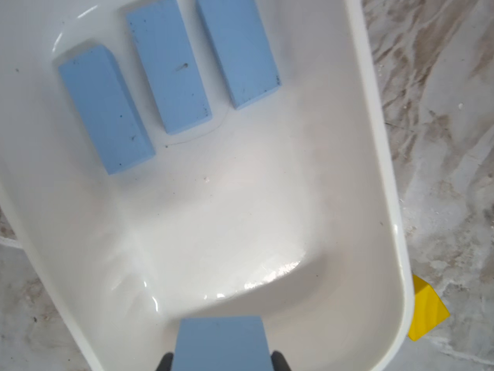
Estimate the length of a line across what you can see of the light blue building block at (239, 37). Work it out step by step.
Physical size ≈ 2.9 cm
Edges: (213, 47), (263, 28)
Size in pixels = sqrt((263 - 213)^2 + (47 - 28)^2) = 53 px
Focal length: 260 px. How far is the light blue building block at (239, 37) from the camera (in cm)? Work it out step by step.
Distance from the camera = focal length * physical size / size in pixels = 260 * 2.9 / 53 = 14.2 cm
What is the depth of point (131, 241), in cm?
18.2
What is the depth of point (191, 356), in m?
0.087
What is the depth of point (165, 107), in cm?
15.1
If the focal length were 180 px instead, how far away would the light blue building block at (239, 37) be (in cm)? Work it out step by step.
Distance from the camera = focal length * physical size / size in pixels = 180 * 2.9 / 53 = 9.8 cm
